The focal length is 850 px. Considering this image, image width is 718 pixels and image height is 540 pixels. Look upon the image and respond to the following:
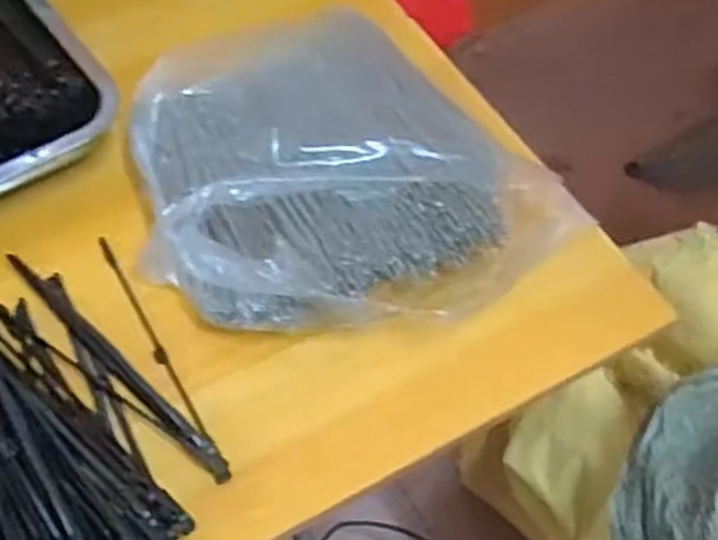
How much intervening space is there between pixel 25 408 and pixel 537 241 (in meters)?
0.297

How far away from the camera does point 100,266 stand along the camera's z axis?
51.1 centimetres

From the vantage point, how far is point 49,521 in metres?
0.389

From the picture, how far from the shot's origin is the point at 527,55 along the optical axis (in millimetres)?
1407

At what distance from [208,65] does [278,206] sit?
4.38 inches

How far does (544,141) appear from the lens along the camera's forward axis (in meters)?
1.423

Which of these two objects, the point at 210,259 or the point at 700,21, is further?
the point at 700,21

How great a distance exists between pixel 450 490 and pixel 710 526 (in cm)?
50.7

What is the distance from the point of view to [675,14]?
1.297 meters

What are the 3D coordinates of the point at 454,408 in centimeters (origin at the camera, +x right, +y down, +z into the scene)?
(5.5, 8.2, 49.3)

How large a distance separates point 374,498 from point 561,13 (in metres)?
0.822

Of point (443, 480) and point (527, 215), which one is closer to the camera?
point (527, 215)

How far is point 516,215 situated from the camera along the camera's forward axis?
524mm

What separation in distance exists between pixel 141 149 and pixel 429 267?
0.621ft

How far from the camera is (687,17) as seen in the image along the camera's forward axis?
4.231 ft

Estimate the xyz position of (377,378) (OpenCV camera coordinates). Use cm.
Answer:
(1.0, 6.6, 50.5)

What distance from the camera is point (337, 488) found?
46.0 cm

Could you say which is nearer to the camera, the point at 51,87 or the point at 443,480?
the point at 51,87

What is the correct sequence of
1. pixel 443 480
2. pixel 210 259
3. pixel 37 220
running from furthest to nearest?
pixel 443 480 → pixel 37 220 → pixel 210 259

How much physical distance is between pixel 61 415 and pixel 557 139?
3.697 ft

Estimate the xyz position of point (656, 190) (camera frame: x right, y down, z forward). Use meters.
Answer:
(0.383, -0.097, 1.154)

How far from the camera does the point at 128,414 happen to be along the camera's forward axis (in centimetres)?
45.2

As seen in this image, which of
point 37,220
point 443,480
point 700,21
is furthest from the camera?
point 700,21
